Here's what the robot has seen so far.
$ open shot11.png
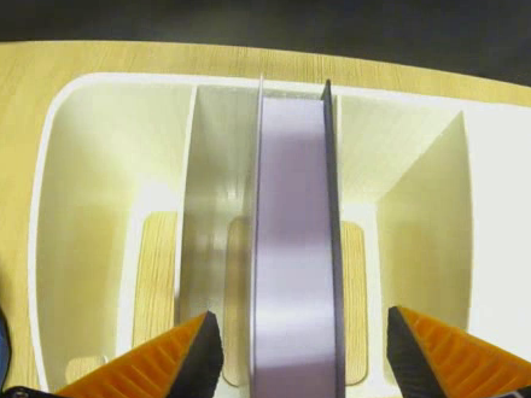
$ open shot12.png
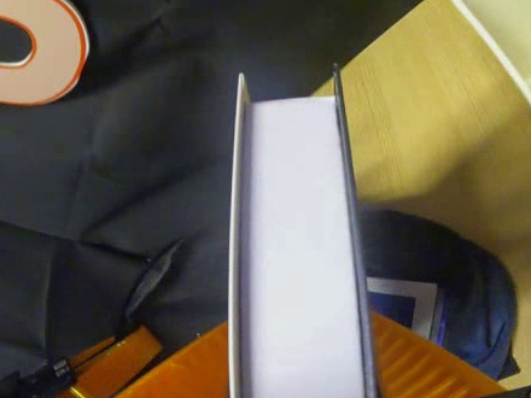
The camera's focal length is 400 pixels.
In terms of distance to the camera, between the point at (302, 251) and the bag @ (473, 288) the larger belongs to the bag @ (473, 288).
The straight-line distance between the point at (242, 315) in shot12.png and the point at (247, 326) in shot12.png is 4 millimeters.
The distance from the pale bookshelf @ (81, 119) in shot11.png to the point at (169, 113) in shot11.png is 58 millimeters.
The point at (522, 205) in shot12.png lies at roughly 321 millimeters from the camera.
